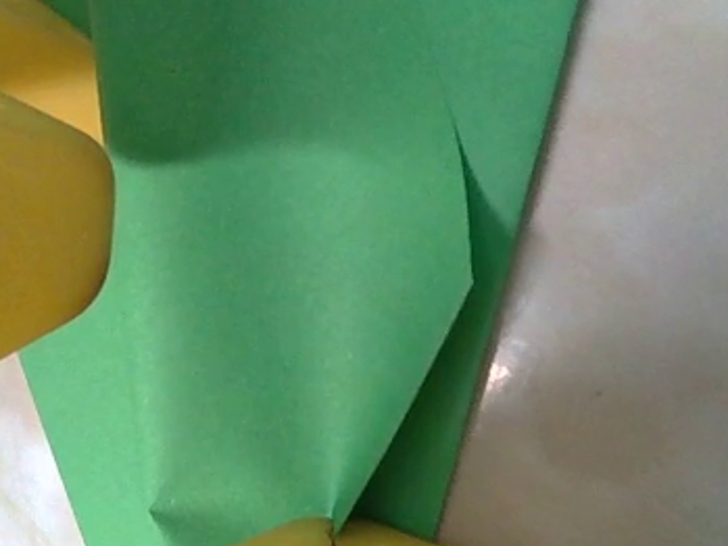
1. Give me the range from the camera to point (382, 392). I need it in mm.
Approximately 83 millimeters.
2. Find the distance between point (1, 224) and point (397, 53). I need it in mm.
Looks like 38 millimeters.
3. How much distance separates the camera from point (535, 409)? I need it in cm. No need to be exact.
Close to 8 centimeters.
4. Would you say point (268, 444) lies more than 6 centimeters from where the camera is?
Yes
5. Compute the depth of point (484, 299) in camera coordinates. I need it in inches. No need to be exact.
Close to 3 inches.
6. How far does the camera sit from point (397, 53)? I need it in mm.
The camera is 75 millimeters from point (397, 53).
